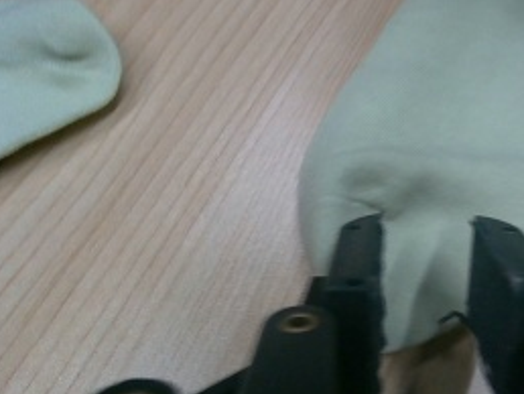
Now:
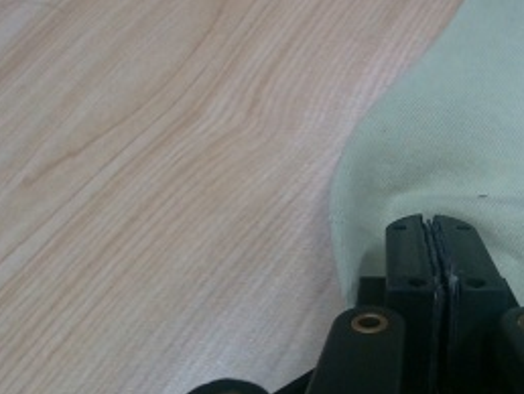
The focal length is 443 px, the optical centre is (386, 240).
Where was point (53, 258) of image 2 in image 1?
out of view
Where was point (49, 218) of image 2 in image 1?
out of view
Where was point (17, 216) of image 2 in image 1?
out of view
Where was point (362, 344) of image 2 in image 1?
on the gripper
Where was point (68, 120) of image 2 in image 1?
out of view
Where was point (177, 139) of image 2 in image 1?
out of view
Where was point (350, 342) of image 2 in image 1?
on the gripper
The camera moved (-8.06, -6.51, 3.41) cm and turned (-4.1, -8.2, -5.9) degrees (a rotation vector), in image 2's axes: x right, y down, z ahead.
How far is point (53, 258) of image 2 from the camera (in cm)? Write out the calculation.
In image 1: out of view, so can't triangulate
Estimated depth ≈ 12.4 cm
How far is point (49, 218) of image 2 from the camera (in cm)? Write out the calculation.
In image 1: out of view, so can't triangulate
Estimated depth ≈ 13.0 cm
